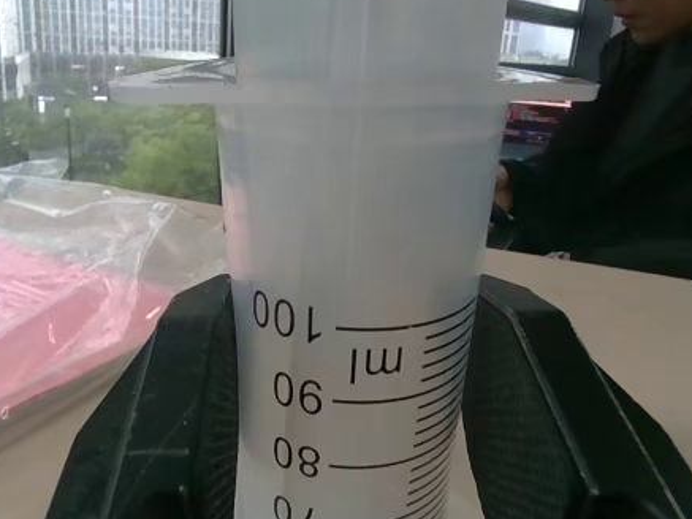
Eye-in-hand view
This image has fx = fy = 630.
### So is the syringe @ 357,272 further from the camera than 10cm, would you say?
no

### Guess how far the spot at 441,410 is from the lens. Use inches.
3.3in.

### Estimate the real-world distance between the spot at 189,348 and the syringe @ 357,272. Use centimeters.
I get 2.1cm.

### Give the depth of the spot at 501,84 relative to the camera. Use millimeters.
It's about 75mm away.

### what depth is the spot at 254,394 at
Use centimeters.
Depth: 8.2cm.

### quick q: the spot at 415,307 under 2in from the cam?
no

